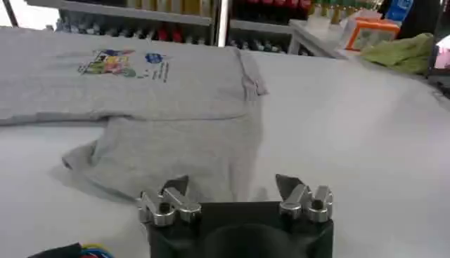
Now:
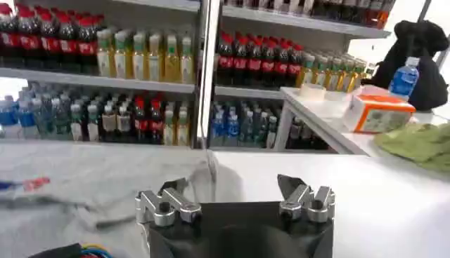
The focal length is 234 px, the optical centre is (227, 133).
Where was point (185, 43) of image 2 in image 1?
out of view
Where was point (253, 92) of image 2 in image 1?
[264, 26]
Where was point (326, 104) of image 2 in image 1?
[330, 33]
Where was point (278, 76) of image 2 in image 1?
[289, 10]
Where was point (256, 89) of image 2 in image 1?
[268, 23]
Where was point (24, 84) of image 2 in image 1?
[57, 16]
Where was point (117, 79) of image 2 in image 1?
[141, 10]
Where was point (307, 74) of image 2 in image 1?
[317, 9]
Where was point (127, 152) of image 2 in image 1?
[173, 43]
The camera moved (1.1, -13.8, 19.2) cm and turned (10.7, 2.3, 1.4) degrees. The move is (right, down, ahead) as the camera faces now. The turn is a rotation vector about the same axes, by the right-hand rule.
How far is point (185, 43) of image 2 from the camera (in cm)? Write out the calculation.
Match in image 1: out of view, so can't triangulate
Estimated depth ≈ 105.5 cm
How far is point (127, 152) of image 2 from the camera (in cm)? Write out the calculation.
Match in image 1: (173, 43)
Lens distortion: small
Corrected for the turn = (173, 43) rotated by (-10.7, -2.3, -1.4) degrees = (164, 91)
Parallax in y = 91 − 152 = -61 px
Pixels from centre = 91 − 133 = -42 px
Depth = (focal length × move down − pixels from centre × move ahead) / parallax = (234 × (-13.8) − (-42) × 19.2) / (-61) = (-3229.2 − (-806.4)) / (-61) = -2422.8 / (-61) = 39.7 cm
